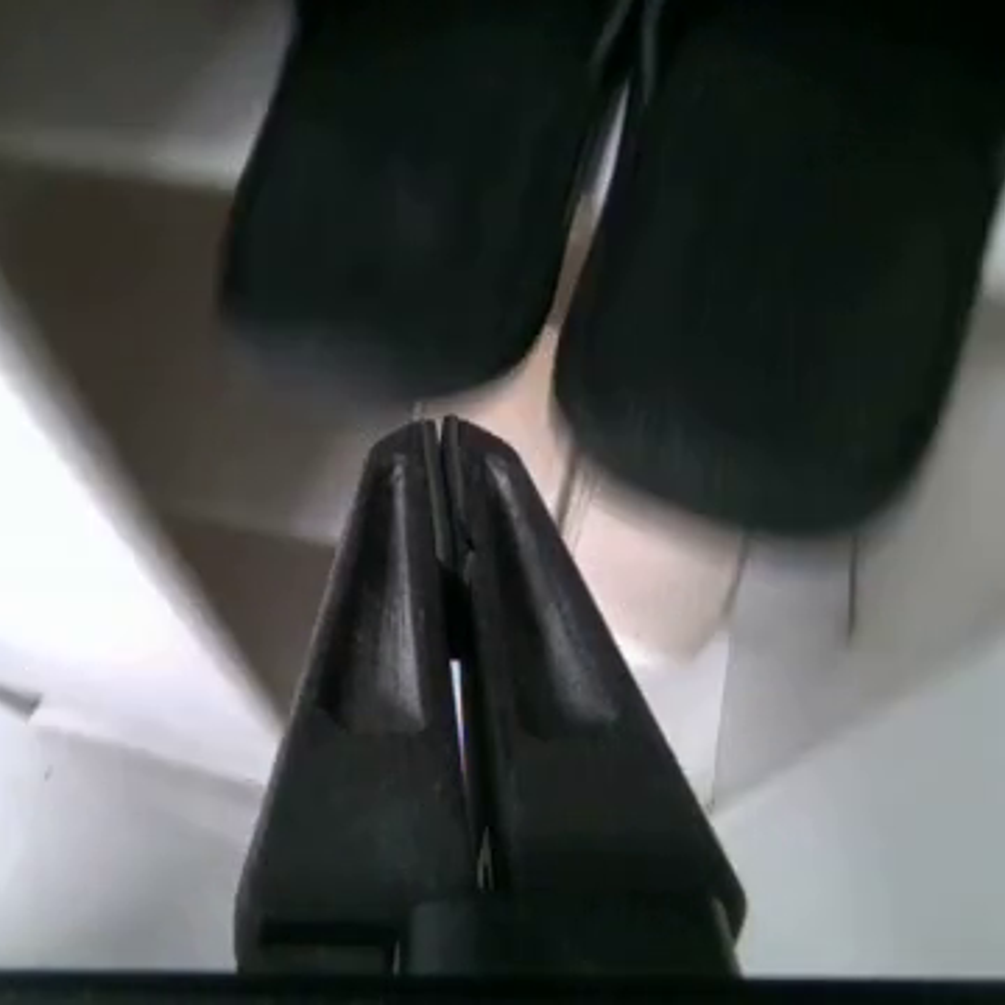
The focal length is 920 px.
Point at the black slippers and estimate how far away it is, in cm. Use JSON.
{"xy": [799, 252], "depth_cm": 20.0}
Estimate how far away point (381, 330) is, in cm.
20.8
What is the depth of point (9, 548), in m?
0.386
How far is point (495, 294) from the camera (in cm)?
20.8
